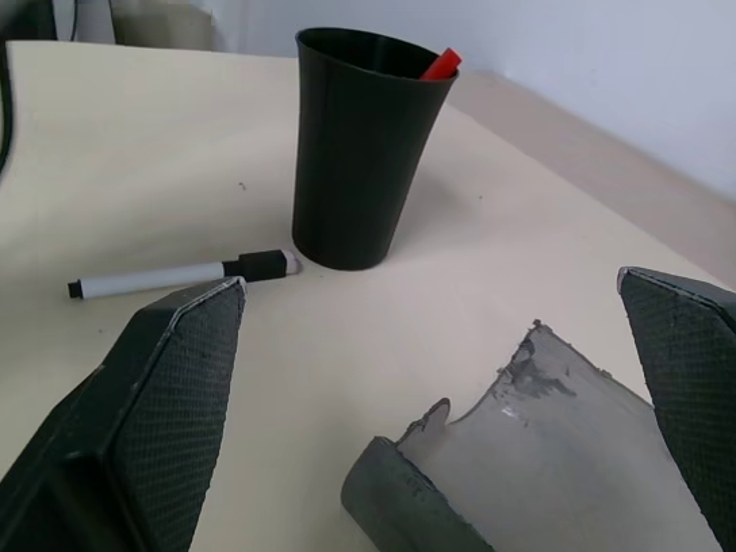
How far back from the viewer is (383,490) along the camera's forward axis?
173 mm

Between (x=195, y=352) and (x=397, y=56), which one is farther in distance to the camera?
(x=397, y=56)

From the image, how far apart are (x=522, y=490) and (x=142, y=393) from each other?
6.98 inches

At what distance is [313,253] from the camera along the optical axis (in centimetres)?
31.0

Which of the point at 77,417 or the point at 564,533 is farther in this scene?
the point at 564,533

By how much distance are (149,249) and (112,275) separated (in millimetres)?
38

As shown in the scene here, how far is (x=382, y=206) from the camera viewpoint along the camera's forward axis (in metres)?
0.293

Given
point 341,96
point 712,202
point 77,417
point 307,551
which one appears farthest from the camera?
point 712,202

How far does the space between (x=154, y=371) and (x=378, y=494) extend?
128 mm

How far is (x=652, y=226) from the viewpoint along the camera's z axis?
463 mm

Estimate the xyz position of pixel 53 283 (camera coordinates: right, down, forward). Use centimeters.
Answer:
(-14.7, 0.3, 25.2)

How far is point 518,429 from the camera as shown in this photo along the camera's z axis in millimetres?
227

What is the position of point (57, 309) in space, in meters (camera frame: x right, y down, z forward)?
(-0.139, 0.015, 0.241)

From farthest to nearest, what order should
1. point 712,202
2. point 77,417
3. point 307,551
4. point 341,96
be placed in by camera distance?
point 712,202, point 341,96, point 307,551, point 77,417

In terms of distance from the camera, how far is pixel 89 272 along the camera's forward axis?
264mm

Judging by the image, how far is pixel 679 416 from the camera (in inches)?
3.22

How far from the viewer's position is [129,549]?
2.52 inches

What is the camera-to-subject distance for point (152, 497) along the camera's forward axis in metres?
0.066

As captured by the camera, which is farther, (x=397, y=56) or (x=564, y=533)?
(x=397, y=56)

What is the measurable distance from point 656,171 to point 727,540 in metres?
0.622

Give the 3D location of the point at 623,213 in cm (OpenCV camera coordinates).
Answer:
(22.8, -5.6, 47.1)

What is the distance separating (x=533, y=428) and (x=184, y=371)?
7.46 inches

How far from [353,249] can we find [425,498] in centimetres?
16.7
